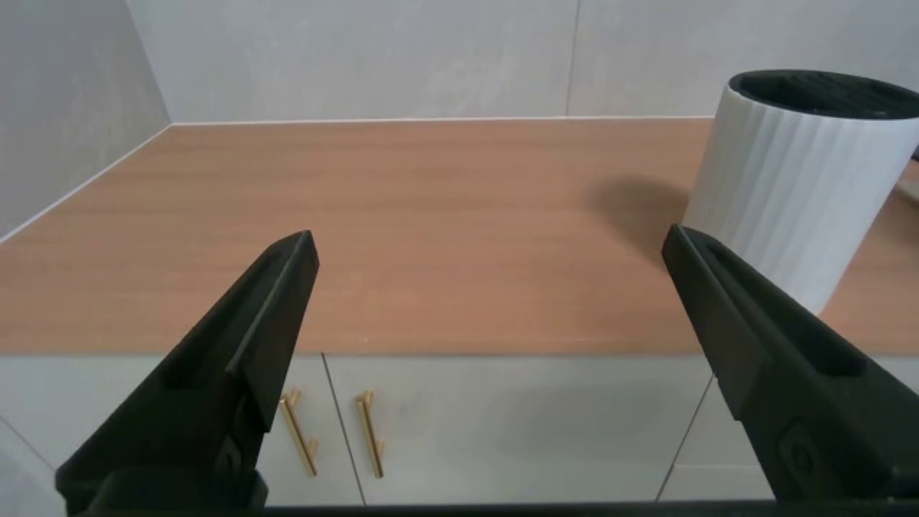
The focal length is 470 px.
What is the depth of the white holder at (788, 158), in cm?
34.2
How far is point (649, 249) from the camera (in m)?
0.49
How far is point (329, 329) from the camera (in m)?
0.40
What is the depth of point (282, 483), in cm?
58.7
